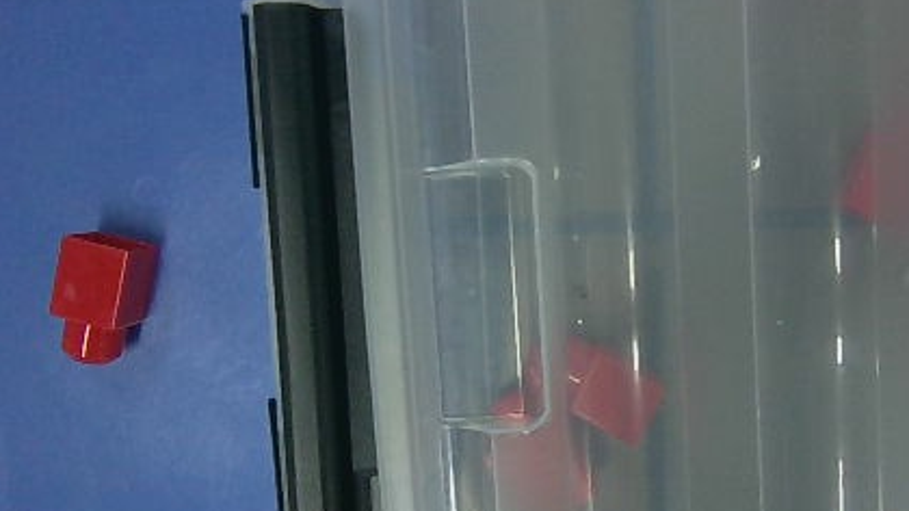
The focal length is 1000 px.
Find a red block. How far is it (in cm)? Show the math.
Position in the image: (102, 289)
Endpoints: (89, 361), (112, 235)
Apparent size = sqrt((112 - 89)^2 + (361 - 235)^2) = 128 px
Real size: about 6.0 cm
Distance = focal length * real size / apparent size = 1000 * 6.0 / 128 = 46.9 cm
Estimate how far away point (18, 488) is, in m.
0.495
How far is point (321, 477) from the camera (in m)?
0.310
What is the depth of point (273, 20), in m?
0.298
